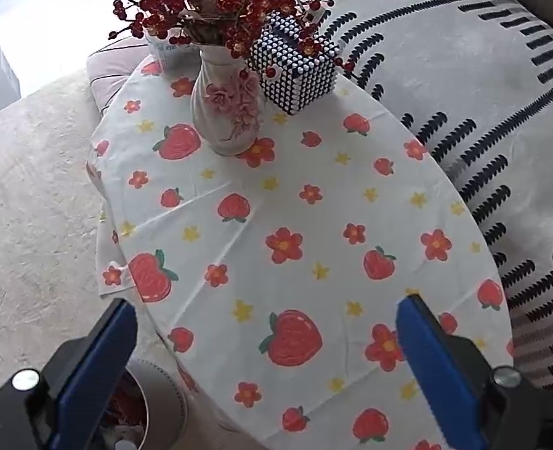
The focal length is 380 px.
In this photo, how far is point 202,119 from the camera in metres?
0.540

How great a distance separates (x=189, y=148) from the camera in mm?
629

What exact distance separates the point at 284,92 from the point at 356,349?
43.9 cm

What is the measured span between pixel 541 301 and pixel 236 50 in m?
0.674

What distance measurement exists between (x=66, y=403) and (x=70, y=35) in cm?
186.8

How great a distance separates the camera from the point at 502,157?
0.620 m

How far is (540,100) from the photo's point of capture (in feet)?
2.227

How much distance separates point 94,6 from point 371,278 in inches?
73.68

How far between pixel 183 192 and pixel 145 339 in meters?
0.471

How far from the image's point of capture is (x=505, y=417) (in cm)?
6.5

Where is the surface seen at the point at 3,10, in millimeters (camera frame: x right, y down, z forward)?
(-1665, -1278, 1574)

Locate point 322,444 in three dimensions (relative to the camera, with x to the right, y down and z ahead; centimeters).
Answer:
(6.3, 29.1, 43.7)

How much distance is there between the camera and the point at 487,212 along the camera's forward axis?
0.634m

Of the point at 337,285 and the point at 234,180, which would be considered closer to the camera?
the point at 337,285

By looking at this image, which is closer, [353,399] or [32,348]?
[353,399]

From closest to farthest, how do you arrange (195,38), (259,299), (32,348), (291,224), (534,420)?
(534,420), (195,38), (259,299), (291,224), (32,348)

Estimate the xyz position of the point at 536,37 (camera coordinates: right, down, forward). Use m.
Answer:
(0.748, -0.515, 0.789)

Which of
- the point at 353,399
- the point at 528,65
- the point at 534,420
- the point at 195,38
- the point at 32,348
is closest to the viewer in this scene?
the point at 534,420

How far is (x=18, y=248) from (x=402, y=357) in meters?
1.058

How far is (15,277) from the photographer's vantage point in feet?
2.977

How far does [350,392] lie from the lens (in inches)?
18.49

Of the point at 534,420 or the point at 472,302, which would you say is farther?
the point at 472,302

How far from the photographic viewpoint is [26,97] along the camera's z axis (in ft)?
3.980
